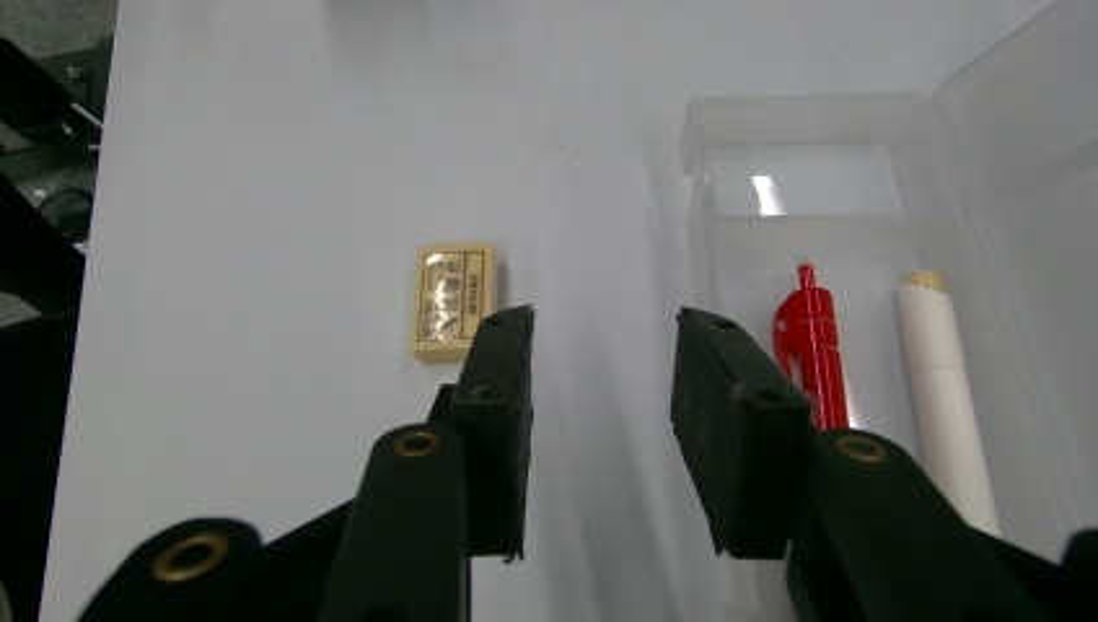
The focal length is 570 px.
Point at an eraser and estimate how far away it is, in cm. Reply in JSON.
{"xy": [454, 304], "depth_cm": 15.7}
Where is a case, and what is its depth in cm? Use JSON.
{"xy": [832, 195], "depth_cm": 17.7}
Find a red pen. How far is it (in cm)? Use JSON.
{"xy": [809, 345], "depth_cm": 14.7}
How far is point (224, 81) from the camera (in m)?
0.213
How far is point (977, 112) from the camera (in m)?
0.155
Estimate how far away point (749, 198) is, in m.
0.179
